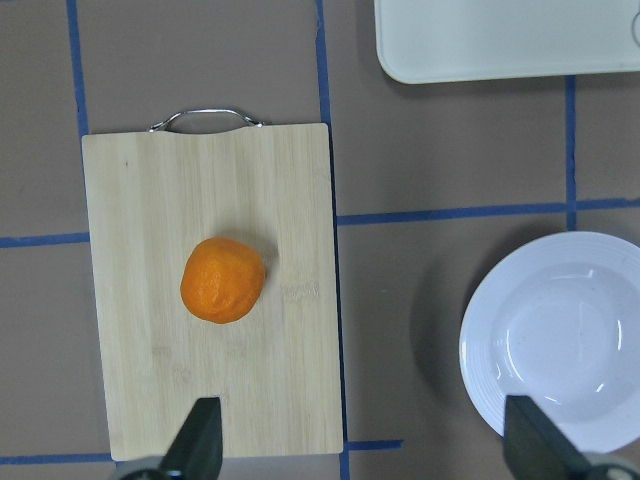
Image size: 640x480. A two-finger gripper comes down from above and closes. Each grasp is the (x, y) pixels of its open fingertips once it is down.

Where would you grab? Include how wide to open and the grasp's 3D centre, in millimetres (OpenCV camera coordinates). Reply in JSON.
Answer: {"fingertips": [[188, 241], [257, 314]], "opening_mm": 90, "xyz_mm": [-89, 33, 418]}

